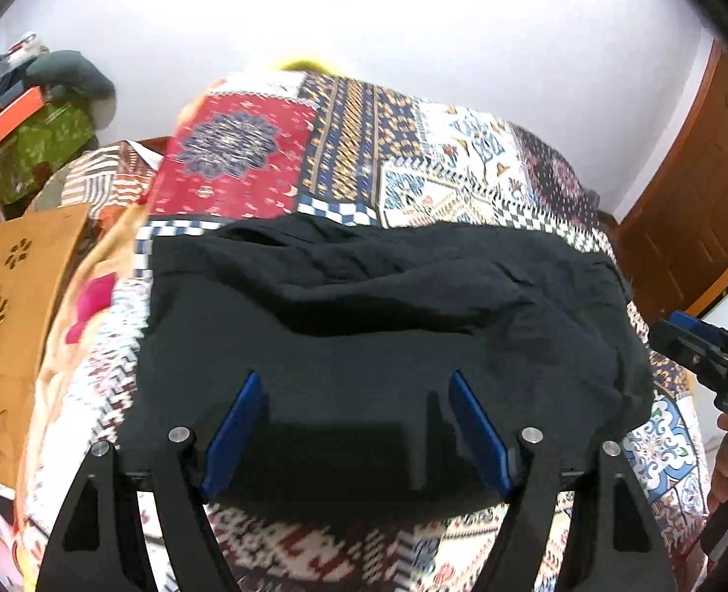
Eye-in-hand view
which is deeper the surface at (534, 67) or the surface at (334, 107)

the surface at (534, 67)

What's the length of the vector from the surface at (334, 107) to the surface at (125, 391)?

426 mm

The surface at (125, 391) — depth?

173 mm

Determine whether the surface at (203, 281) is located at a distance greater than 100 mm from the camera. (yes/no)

yes

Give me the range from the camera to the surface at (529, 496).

50 mm

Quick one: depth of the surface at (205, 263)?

180 mm

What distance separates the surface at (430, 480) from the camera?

112 mm

